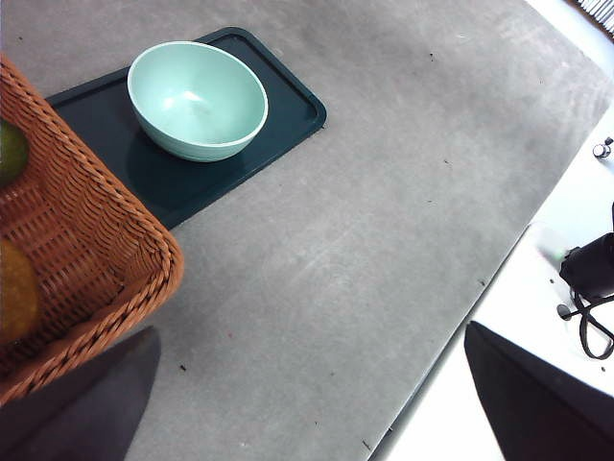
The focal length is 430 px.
Operator: Horizontally speaking, is the bowl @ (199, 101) right of the tool tip? True or false?
Robot: False
Operator: Could you tell me how far to the left or right the black tray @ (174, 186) is from the fingers?
Robot: 13 cm to the left
Operator: Aligning with the fruit @ (13, 143). Lateral correction? Vertical correction?
Robot: 22 cm to the left; 2 cm up
Operator: How far in the gripper's pointing direction does the black tray lie beyond the fingertips?
Robot: 28 cm
Operator: Advance the TCP 30 cm along its approach direction: would it remain short of the basket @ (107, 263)? True or false?
Robot: False
